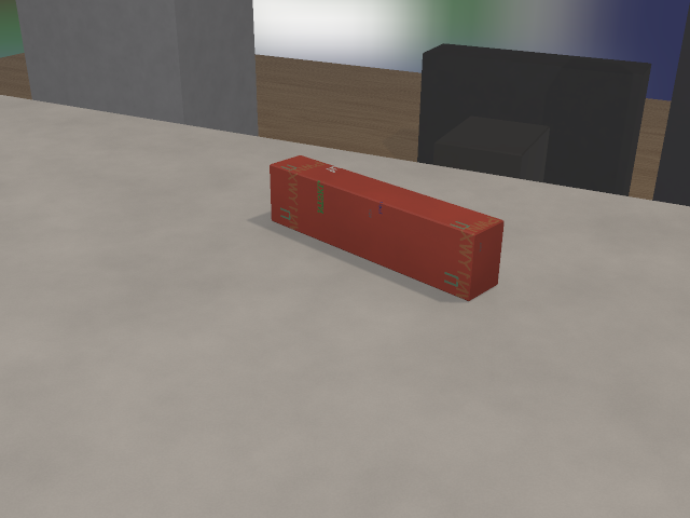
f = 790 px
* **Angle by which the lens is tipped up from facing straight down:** 64°
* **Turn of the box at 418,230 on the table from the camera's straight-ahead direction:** 47°
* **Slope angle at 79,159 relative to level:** 0°
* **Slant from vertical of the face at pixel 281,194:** 0°
